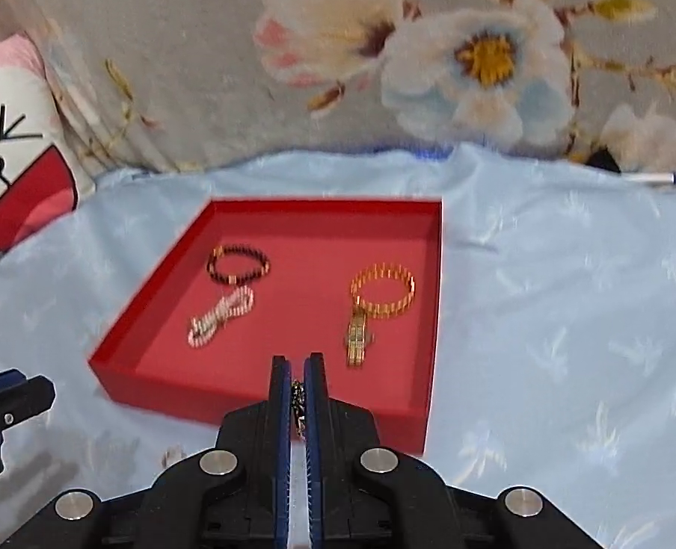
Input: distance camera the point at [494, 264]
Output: about 16.2 inches
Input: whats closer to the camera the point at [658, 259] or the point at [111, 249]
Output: the point at [658, 259]
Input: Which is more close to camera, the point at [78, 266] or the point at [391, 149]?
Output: the point at [78, 266]
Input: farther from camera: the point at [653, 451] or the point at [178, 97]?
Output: the point at [178, 97]
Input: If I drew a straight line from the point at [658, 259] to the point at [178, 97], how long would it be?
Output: about 23.5 inches
